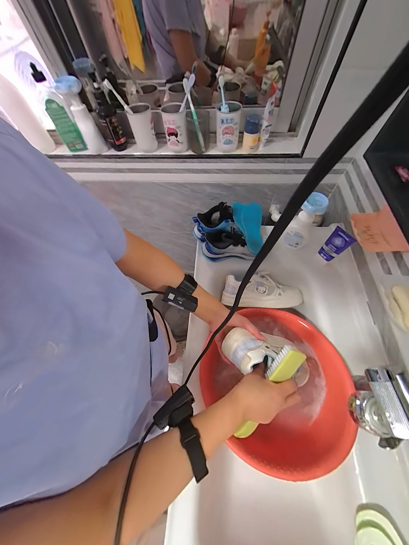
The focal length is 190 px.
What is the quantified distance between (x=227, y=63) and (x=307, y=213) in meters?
1.64

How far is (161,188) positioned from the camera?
31.09 inches

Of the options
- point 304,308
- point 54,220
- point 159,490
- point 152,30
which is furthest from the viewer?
point 152,30

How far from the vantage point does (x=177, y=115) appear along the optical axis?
0.58 meters

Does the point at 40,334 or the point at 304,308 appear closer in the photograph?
the point at 40,334

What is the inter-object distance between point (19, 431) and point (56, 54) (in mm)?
856

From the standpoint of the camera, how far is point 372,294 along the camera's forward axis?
1.798 ft

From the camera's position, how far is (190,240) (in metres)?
1.08

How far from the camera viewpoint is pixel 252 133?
616mm

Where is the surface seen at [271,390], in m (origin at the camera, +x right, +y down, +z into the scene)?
(0.120, 0.211, 0.341)

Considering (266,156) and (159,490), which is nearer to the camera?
(159,490)

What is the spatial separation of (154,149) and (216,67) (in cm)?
99.0

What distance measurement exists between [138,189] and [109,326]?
707mm

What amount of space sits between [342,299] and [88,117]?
98.7 cm

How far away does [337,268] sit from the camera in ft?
2.00

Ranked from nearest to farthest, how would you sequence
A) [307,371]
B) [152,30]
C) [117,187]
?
[307,371]
[117,187]
[152,30]

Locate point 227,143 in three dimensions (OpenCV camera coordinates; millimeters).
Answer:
(78, -431, 639)

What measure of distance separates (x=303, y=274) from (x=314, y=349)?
0.767ft

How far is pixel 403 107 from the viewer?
354 mm

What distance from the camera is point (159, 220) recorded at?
96.5 cm

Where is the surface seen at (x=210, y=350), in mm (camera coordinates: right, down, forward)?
(17, 228, 559)

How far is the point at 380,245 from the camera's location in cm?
47.2

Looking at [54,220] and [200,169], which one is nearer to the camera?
[54,220]
